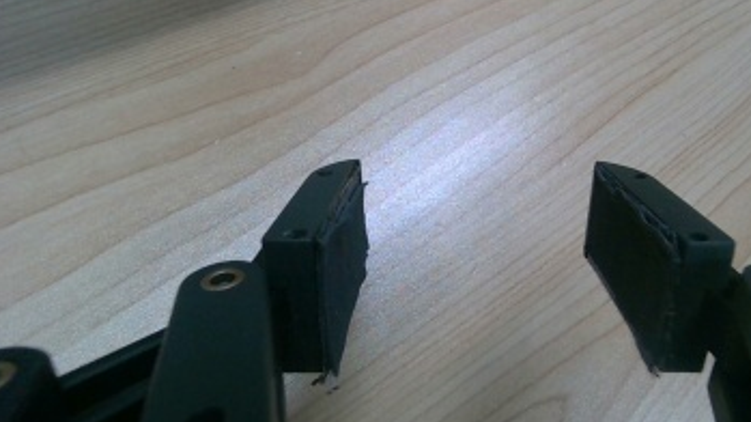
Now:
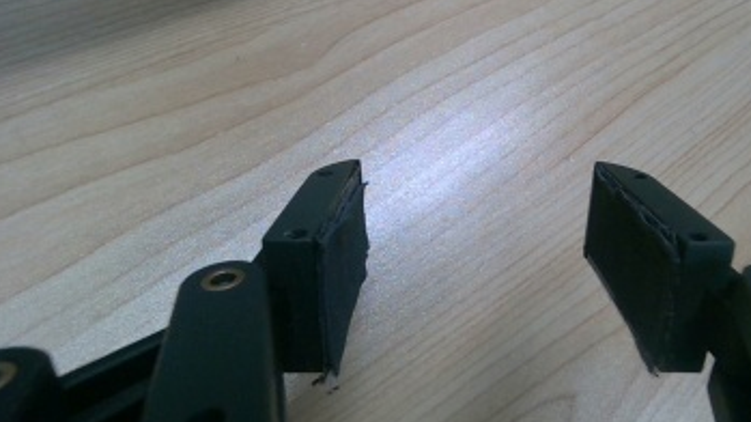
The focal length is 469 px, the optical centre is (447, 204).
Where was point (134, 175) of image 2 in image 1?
[132, 183]
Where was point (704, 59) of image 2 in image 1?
[696, 62]
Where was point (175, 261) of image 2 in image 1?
[173, 268]
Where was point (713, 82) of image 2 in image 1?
[705, 86]
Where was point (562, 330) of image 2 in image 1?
[554, 332]
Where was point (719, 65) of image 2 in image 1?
[711, 69]
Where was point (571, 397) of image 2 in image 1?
[562, 398]
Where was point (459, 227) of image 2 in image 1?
[452, 231]
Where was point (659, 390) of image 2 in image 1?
[650, 391]
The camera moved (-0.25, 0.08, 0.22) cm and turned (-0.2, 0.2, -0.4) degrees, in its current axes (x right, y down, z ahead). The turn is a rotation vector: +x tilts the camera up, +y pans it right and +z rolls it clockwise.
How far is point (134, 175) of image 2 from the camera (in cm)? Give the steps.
Same point in image 1: (132, 183)
Lens distortion: small
Corrected for the turn = (132, 183) rotated by (0.2, -0.2, 0.4) degrees = (130, 179)
Disparity in x = 130 - 134 = -4 px, too small to triangulate
Estimated depth: about 11.9 cm
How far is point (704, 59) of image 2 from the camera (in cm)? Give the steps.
Same point in image 1: (696, 62)
Lens distortion: small
Corrected for the turn = (696, 62) rotated by (0.2, -0.2, 0.4) degrees = (695, 62)
Disparity in x = 695 - 704 = -9 px, too small to triangulate
Estimated depth: about 19.3 cm
